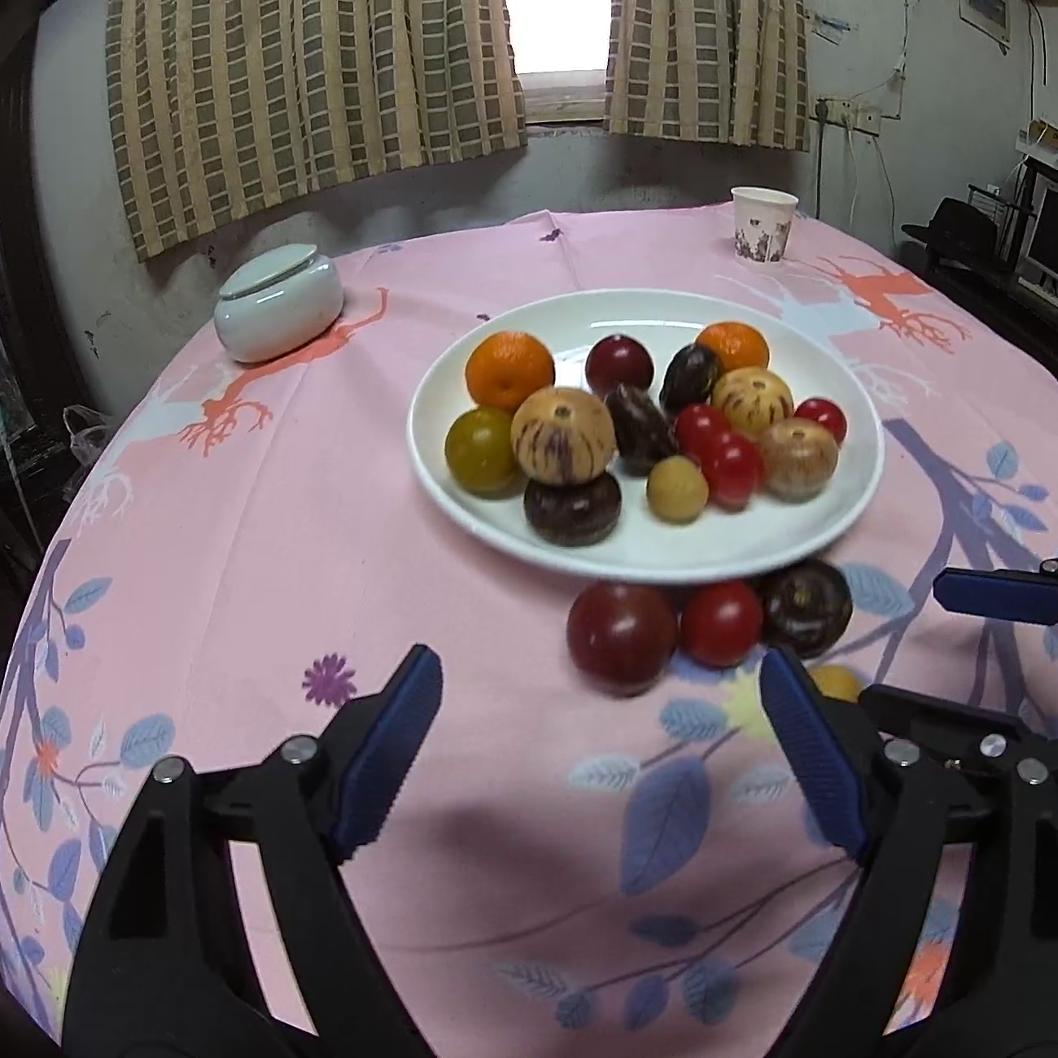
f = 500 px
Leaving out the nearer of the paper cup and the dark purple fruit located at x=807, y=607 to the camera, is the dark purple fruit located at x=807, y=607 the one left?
no
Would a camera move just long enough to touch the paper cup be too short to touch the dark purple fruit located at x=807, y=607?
no
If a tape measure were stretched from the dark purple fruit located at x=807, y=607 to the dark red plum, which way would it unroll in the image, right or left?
left
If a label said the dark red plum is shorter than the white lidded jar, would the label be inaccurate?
no
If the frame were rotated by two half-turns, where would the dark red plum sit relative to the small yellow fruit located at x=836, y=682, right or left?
left
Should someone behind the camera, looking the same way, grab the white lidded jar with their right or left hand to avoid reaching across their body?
left
